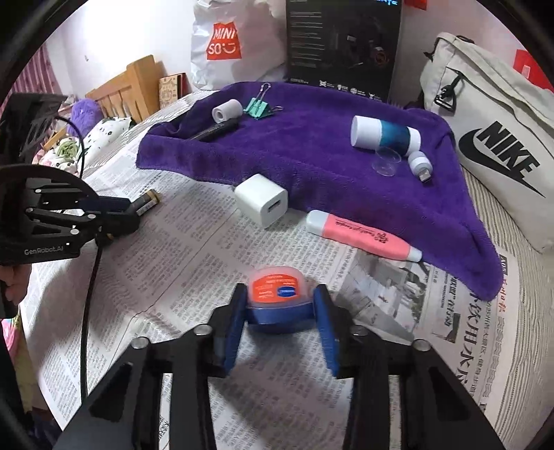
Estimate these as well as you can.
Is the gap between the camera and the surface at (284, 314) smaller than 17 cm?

yep

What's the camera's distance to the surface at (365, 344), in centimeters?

about 6.8 cm

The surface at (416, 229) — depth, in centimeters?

about 12.2 cm

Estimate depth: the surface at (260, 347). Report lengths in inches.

about 4.2 in

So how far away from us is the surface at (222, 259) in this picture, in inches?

about 5.6 in

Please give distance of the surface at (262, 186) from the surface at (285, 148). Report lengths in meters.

about 0.088 m

